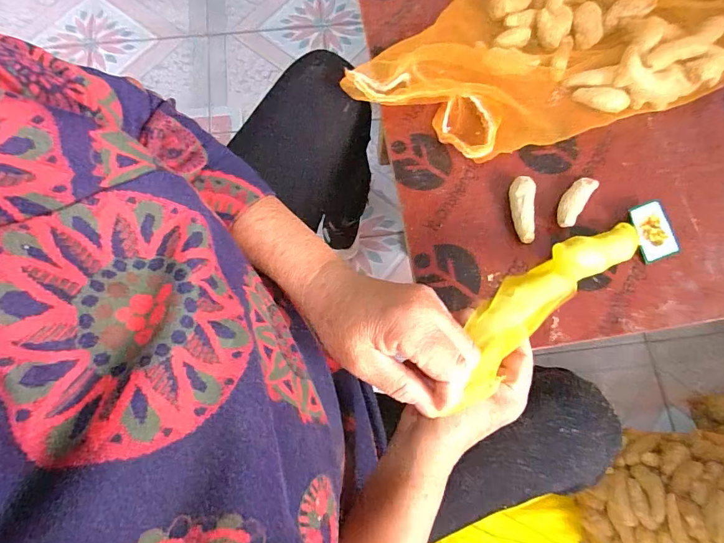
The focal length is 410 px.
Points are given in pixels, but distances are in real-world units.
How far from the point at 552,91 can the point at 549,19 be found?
89mm

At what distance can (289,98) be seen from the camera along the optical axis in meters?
0.46

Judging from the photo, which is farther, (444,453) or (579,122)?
(579,122)

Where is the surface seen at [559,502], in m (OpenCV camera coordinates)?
(0.377, 0.440, 0.784)

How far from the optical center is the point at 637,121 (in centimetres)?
47.8

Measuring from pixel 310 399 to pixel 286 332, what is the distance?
1.85 inches

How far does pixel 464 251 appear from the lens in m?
0.43

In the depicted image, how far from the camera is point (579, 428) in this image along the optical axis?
37.8cm

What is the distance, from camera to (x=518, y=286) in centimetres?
33.7

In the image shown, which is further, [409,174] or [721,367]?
[721,367]

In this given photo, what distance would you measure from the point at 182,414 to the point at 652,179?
0.52 metres

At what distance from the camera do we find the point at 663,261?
437 mm

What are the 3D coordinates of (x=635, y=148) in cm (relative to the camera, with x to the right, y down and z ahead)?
(31.4, -14.1, 47.3)

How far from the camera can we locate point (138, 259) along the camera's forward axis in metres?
0.20

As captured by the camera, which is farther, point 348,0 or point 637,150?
point 348,0

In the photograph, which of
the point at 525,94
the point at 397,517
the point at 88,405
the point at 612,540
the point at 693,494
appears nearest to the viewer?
the point at 88,405

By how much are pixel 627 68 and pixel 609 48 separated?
5.0cm

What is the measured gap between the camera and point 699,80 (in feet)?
1.55

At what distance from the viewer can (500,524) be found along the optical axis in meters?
0.74

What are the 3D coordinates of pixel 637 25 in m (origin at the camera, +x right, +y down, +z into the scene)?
(0.322, -0.286, 0.481)

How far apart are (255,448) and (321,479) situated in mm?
67

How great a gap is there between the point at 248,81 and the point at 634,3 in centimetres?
84.2

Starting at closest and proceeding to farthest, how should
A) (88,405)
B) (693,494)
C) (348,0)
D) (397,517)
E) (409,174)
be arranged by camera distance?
(88,405) → (397,517) → (409,174) → (693,494) → (348,0)
